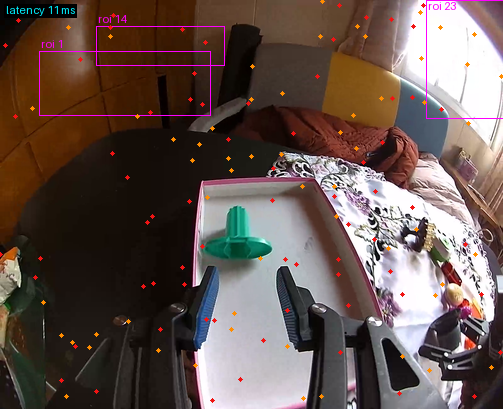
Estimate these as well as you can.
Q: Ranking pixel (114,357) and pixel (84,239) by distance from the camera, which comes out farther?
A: Pixel (84,239).
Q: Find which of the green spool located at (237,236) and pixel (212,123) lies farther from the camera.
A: Pixel (212,123).
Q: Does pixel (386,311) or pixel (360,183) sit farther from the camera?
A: Pixel (360,183).
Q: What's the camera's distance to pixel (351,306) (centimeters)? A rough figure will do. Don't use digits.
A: Nineteen centimetres.
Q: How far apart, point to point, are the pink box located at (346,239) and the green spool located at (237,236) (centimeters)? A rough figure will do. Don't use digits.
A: Fourteen centimetres.
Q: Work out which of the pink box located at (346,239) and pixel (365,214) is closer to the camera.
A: The pink box located at (346,239).
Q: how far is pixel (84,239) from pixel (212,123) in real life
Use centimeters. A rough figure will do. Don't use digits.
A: Fifty-seven centimetres.
